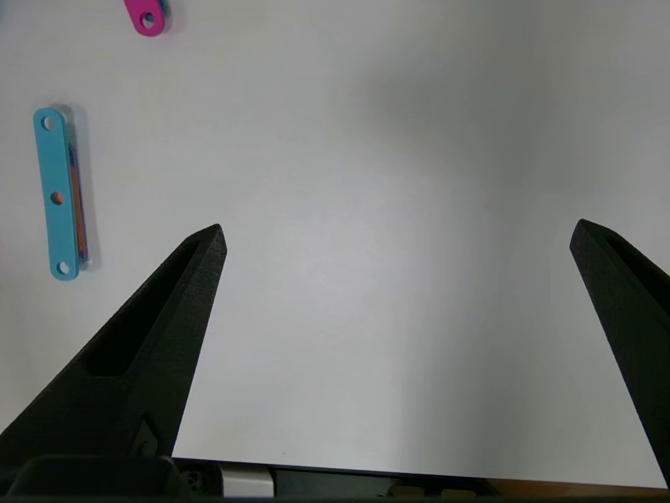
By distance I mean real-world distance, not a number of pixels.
Q: Determine the distance from the spot at pixel (201, 117) to the spot at pixel (308, 362). Roughly is fine. Answer in a sentence.
A: The distance is about 7 in.
Q: From the camera, how far is the spot at pixel (381, 161)? Roughly is fine. Tell me briefly.
A: About 12 in from the camera.
Q: Distance of the spot at pixel (423, 133) from the lens? Roughly is fine. Answer in a sentence.
A: That's 12 in.
Q: What is the distance between the camera and the spot at pixel (651, 483)? Roughly is fine. Answer in a sentence.
A: It's roughly 13 in from the lens.
